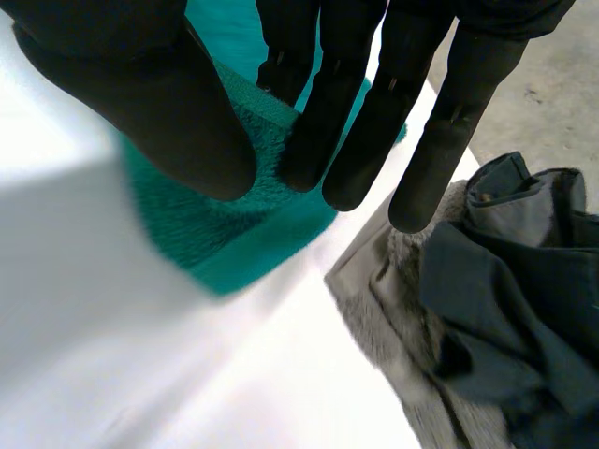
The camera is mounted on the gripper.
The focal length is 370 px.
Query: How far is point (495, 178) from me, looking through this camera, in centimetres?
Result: 28.8 centimetres
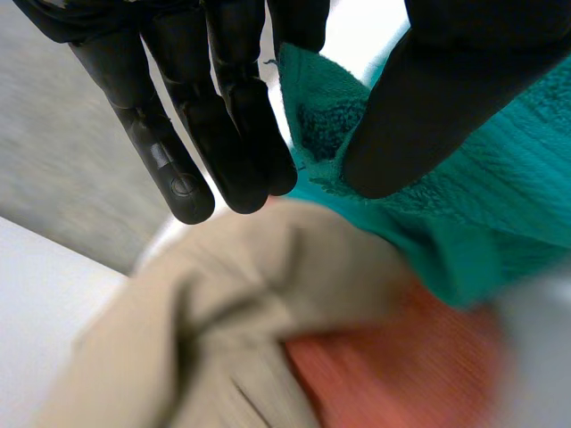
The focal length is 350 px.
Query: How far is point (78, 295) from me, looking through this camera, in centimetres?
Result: 53.3 centimetres
